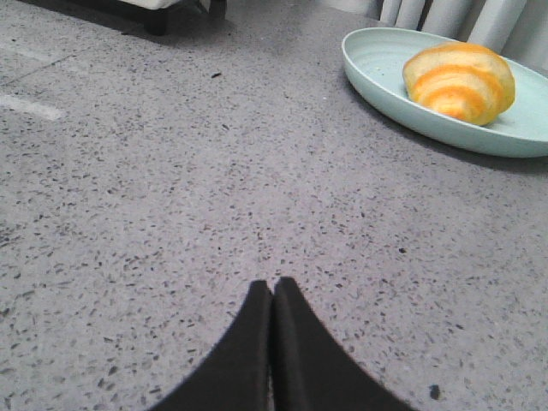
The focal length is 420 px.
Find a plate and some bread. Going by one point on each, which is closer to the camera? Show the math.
Plate: pixel (386, 73), depth ≈ 39.3 cm
Bread: pixel (461, 83), depth ≈ 30.2 cm
Compare the depths: 30.2 < 39.3
Closer: bread
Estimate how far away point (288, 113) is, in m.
0.297
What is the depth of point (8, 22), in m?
0.318
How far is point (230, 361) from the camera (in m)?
0.075
